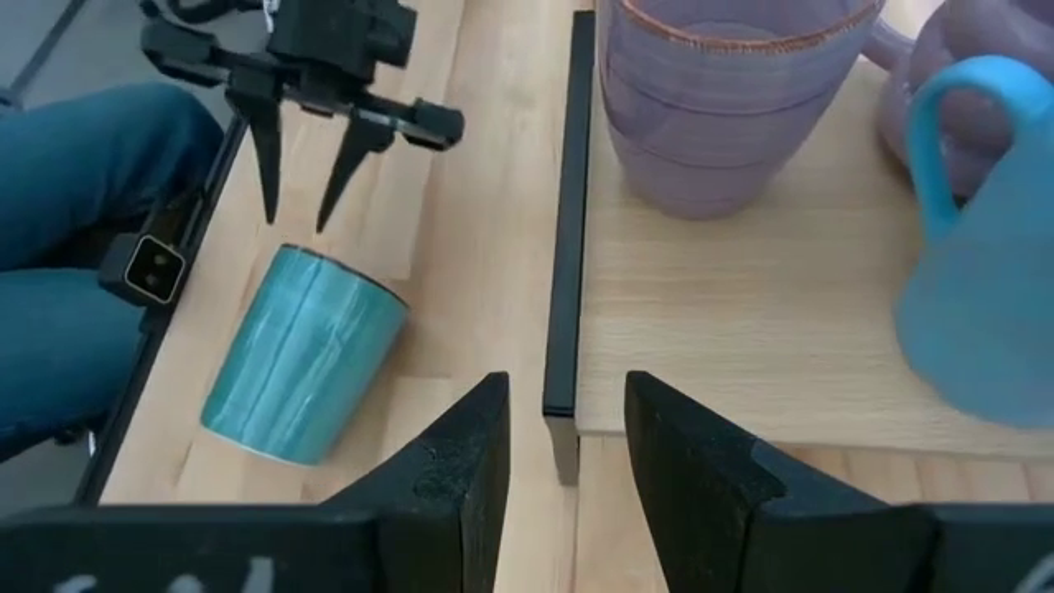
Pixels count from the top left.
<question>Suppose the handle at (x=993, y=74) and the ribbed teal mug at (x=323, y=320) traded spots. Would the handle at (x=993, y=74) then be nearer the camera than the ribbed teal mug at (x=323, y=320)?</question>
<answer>No</answer>
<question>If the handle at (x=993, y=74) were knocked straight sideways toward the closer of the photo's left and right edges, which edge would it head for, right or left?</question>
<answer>Right</answer>
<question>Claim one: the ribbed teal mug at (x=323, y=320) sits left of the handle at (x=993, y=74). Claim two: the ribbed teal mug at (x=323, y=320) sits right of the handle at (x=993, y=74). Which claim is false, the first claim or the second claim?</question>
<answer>The second claim</answer>
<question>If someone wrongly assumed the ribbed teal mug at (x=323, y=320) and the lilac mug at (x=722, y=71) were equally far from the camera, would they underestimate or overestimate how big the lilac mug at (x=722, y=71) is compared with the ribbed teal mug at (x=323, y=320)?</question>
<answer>Overestimate</answer>
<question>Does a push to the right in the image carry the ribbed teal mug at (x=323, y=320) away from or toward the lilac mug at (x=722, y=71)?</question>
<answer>Toward</answer>
